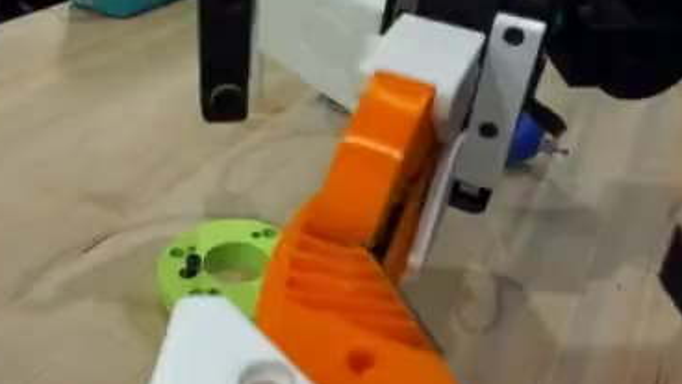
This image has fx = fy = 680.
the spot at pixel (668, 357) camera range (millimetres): 383
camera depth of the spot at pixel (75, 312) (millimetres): 368
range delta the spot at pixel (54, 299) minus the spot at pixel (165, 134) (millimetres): -160
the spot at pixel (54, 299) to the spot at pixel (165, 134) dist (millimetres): 192
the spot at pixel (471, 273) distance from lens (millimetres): 426
